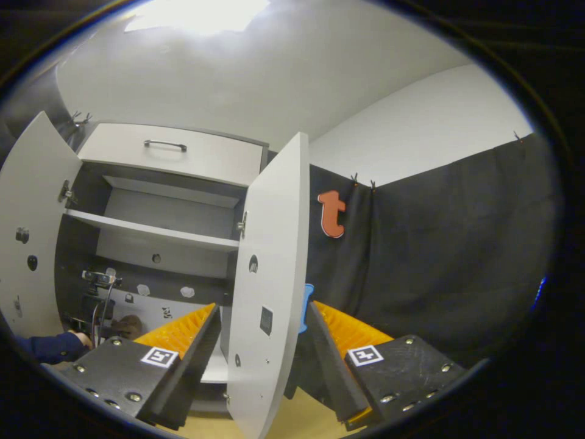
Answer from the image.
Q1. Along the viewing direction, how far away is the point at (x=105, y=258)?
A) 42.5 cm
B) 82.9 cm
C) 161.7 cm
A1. A

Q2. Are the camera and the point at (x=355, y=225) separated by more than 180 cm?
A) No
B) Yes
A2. A

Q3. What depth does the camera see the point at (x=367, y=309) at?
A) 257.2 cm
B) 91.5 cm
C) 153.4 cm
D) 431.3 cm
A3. B

